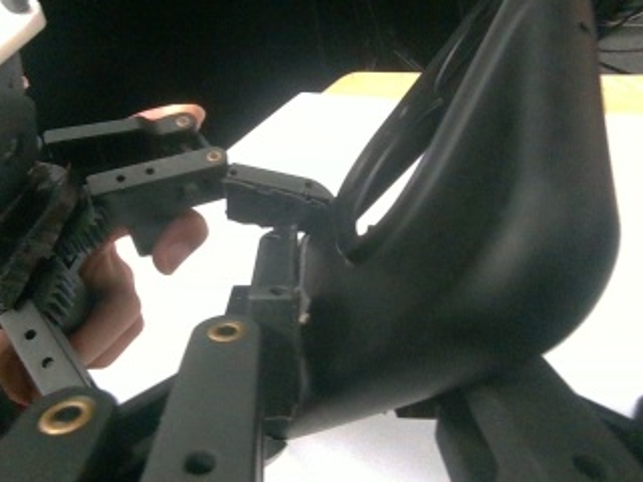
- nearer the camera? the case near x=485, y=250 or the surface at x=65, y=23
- the case near x=485, y=250
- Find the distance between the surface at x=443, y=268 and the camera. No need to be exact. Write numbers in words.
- six centimetres
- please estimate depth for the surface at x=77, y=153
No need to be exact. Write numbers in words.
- fifteen centimetres
